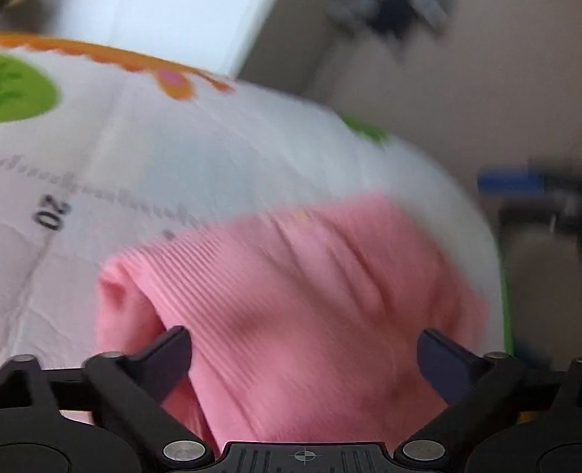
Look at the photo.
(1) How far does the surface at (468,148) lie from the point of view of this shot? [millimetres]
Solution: 1171
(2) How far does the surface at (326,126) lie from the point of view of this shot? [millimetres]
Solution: 502
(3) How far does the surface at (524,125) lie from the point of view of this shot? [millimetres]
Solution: 1066
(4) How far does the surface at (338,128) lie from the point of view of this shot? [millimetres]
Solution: 515
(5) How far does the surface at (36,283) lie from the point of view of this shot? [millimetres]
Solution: 209
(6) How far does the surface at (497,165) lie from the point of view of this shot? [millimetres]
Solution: 1161
